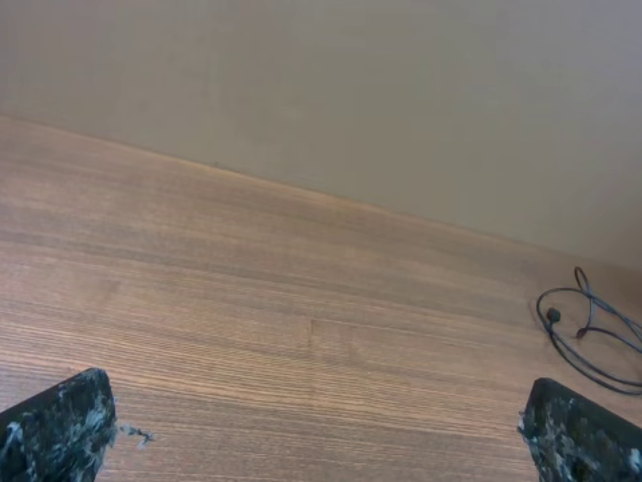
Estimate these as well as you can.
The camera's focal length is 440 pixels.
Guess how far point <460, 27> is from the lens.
20.8 in
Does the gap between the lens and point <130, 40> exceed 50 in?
no
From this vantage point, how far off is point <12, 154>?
18.4 in
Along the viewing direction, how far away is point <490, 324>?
18.1 in
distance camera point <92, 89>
21.2 in
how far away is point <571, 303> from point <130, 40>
25.3 in
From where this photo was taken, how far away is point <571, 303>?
22.1 in
